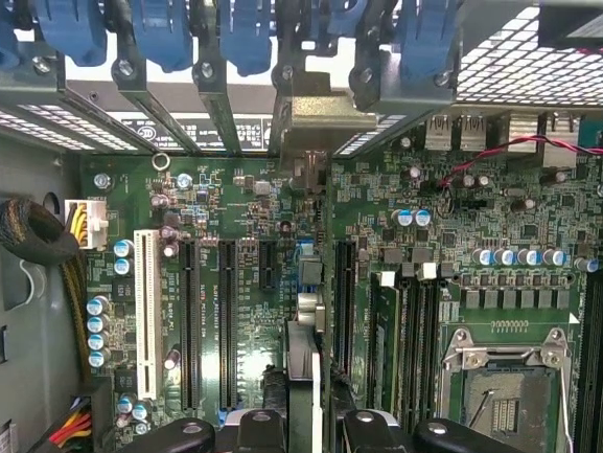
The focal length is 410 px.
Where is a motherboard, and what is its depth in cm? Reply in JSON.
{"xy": [435, 293], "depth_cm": 21.9}
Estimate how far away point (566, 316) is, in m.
0.231
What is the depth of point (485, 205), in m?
0.210
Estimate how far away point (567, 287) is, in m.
0.229
